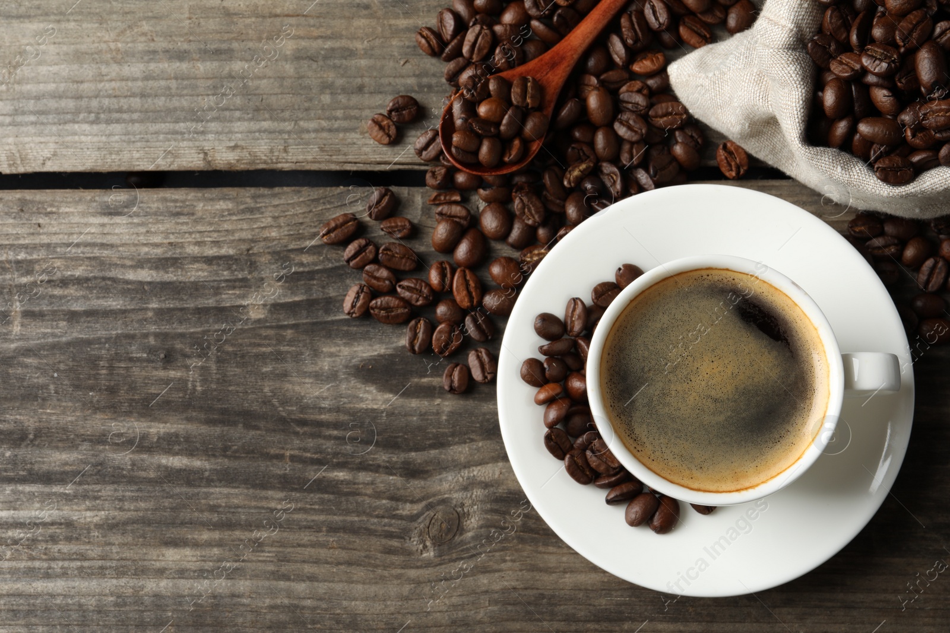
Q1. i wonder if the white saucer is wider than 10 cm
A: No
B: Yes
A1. B

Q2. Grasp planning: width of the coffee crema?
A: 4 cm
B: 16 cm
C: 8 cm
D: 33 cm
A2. C

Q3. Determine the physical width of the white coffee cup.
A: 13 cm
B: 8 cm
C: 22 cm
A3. B

